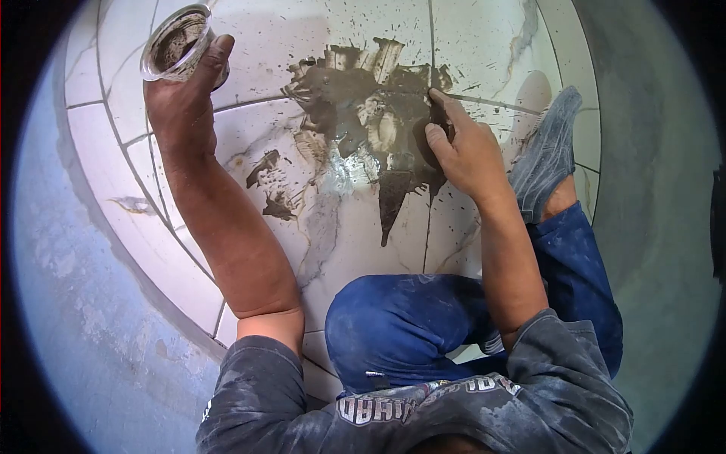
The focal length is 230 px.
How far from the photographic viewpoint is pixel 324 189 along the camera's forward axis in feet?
0.978

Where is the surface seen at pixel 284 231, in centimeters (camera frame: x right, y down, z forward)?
(-12.1, 0.9, 30.8)

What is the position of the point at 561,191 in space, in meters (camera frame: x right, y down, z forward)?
(0.301, -0.053, 0.278)

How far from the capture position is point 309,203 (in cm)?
30.0

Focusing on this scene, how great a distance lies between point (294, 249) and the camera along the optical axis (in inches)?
12.80

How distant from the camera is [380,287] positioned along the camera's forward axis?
0.940ft

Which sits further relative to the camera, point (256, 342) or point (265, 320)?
point (265, 320)

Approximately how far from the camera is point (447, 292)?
0.360 metres

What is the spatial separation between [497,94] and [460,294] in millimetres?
357

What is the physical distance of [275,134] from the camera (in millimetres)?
250

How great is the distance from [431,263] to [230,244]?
13.00 inches

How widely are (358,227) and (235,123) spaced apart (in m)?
0.222

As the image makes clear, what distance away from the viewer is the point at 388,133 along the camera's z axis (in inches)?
11.33

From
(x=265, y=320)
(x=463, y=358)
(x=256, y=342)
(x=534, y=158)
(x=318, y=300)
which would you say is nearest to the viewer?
(x=256, y=342)

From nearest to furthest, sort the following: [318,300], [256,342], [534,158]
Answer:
[256,342]
[534,158]
[318,300]

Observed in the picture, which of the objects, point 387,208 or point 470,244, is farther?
point 470,244

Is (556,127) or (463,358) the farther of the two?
(463,358)

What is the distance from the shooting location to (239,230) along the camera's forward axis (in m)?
0.206

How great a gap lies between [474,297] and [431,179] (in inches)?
10.30

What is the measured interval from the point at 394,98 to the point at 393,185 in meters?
0.120

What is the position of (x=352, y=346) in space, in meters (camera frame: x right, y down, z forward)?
(-0.023, 0.147, 0.255)

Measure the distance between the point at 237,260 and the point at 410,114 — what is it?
0.894 ft

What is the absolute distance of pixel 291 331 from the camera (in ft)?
0.837
